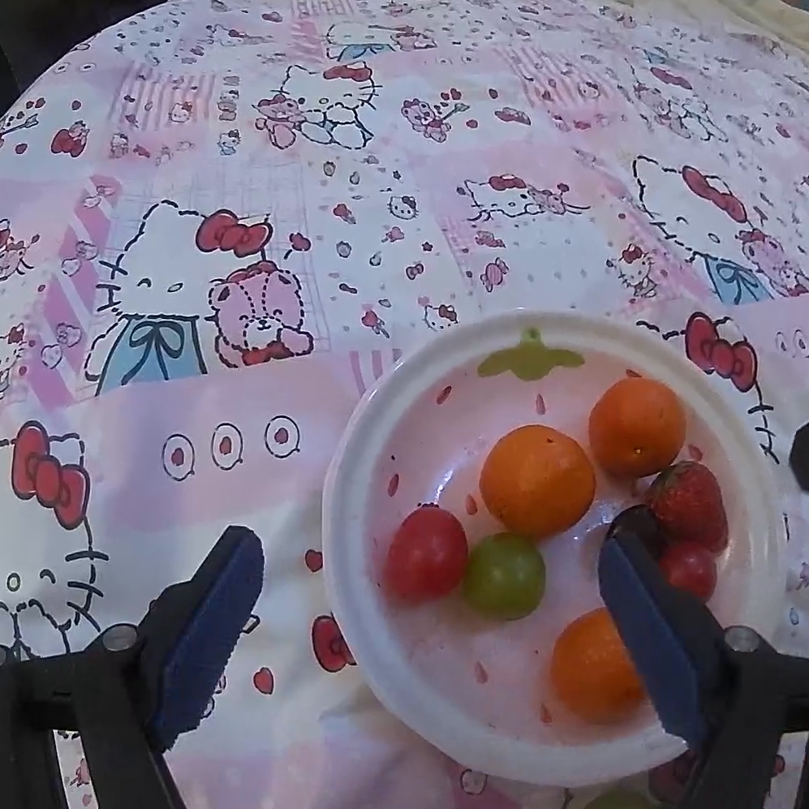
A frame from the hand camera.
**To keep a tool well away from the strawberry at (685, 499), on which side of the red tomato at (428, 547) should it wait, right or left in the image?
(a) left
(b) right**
a

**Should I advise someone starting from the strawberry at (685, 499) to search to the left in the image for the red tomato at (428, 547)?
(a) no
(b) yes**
b

